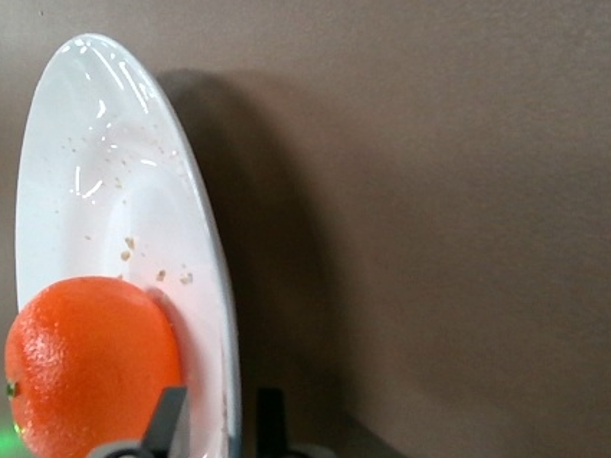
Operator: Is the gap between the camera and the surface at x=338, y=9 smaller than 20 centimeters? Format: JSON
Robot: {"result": true}
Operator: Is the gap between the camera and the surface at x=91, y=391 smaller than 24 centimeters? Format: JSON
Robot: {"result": true}
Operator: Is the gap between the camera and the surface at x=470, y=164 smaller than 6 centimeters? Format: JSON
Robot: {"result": false}
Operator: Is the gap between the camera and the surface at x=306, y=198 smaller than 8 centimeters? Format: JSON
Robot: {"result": false}
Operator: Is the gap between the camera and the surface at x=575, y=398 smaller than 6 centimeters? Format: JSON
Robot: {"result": false}
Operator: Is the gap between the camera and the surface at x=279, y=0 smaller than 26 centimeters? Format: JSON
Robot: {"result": true}
